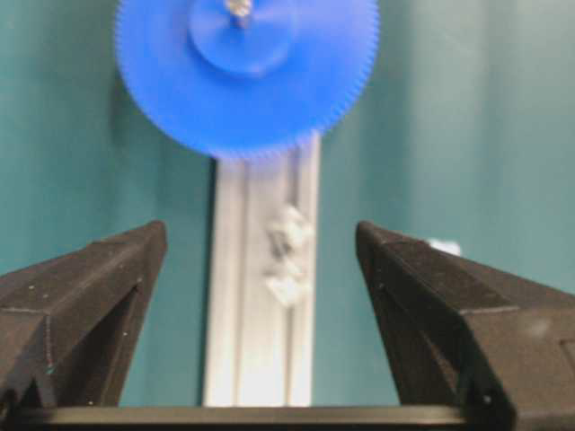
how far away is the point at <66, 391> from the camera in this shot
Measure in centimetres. 12.1cm.
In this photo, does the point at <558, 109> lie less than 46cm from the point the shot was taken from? Yes.
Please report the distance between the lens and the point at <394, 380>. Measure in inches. 5.4in.
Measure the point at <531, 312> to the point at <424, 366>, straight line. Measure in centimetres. 3.9cm.
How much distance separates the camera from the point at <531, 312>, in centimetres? 9.4cm.
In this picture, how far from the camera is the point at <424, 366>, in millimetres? 128mm.
